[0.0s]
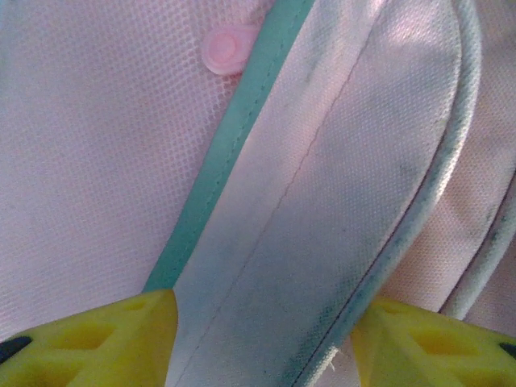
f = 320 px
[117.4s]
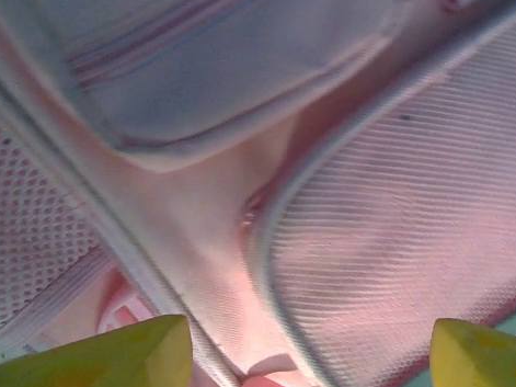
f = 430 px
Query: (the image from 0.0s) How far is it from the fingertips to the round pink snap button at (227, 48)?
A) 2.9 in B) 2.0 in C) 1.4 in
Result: A)
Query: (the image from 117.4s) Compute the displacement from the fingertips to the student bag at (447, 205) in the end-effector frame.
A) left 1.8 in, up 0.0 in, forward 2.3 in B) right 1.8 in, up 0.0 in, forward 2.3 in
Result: B)
